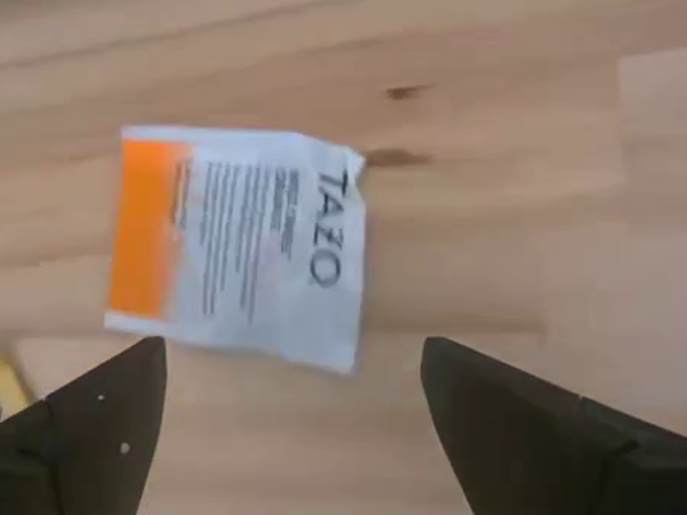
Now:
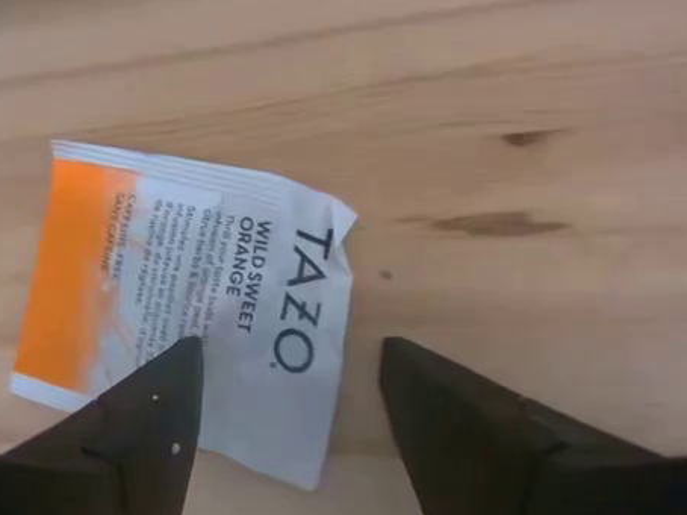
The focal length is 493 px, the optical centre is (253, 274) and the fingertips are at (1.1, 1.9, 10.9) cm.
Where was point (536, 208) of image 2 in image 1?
[420, 144]
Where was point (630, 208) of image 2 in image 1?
[479, 142]
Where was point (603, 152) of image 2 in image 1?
[457, 101]
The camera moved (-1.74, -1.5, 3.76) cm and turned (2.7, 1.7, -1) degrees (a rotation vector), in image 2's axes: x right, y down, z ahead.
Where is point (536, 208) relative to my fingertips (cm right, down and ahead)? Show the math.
In image 1: (420, 144)
Lens distortion: small
Without the rotation = (420, 144) rotated by (-2.7, -1.7, 1) degrees = (404, 172)
Shift in x = 404 - 536 = -132 px
Pixels from centre = 404 - 253 = 151 px
Depth = (focal length × move right - pixels from centre × move ahead) / shift = (493 × (-1.74) - 151 × 3.76) / (-132) = (-857.82 - 567.76) / (-132) = -1425.58 / (-132) = 10.8 cm
Right of the camera = (x - centre x) × depth / focal length = (536 - 253) × 10.8 / 493 = 6.2 cm
Down from the camera = (y - centre y) × depth / focal length = (208 - 274) × 10.8 / 493 = -1.4 cm
From the fingertips = (right, down, depth) - fingertips = (6.2, -1.4, 10.8) - (1.1, 1.9, 10.9) = (5.1, -3.3, -0.1) cm
Is that point where the fingertips would close? no
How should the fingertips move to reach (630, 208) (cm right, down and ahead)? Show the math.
In image 1: (479, 142)
Lens distortion: small
Without the rotation = (479, 142) rotated by (-2.7, -1.7, 1) degrees = (461, 172)
Shift in x = 461 - 630 = -169 px
Pixels from centre = 461 - 253 = 208 px
Depth = (focal length × move right - pixels from centre × move ahead) / shift = (493 × (-1.74) - 208 × 3.76) / (-169) = (-857.82 - 782.08) / (-169) = -1639.9 / (-169) = 9.7 cm
Right of the camera = (x - centre x) × depth / focal length = (630 - 253) × 9.7 / 493 = 7.4 cm
Down from the camera = (y - centre y) × depth / focal length = (208 - 274) × 9.7 / 493 = -1.3 cm
From the fingertips = (right, down, depth) - fingertips = (7.4, -1.3, 9.7) - (1.1, 1.9, 10.9) = (6.3, -3.2, -1.2) cm
Is that point where the fingertips would close? no
